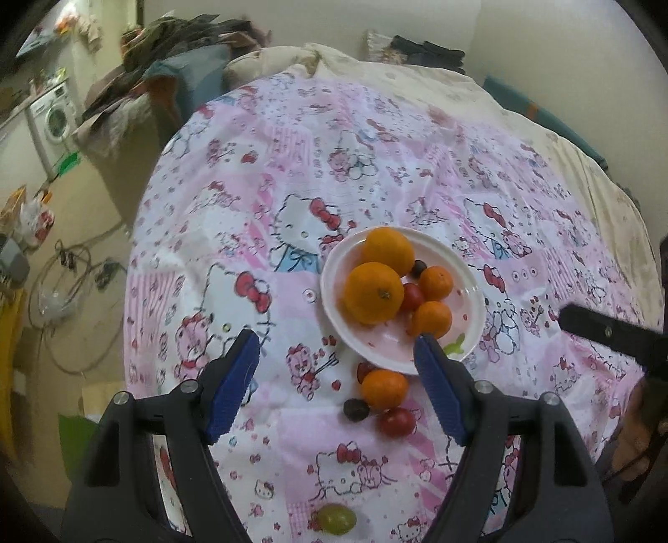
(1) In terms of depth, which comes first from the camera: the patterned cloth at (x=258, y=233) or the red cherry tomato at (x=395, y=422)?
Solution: the red cherry tomato
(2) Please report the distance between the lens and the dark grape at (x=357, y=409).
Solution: 0.20 meters
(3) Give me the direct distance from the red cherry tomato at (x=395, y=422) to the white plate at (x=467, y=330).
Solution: 0.13 meters
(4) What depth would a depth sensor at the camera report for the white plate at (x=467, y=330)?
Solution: 0.26 meters
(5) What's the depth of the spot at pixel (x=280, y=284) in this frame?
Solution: 0.27 meters
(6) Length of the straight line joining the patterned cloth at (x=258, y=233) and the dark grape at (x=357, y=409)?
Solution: 0.22 meters
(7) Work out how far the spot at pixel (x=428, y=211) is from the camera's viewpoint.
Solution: 0.39 meters
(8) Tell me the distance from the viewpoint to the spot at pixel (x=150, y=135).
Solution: 0.45 meters
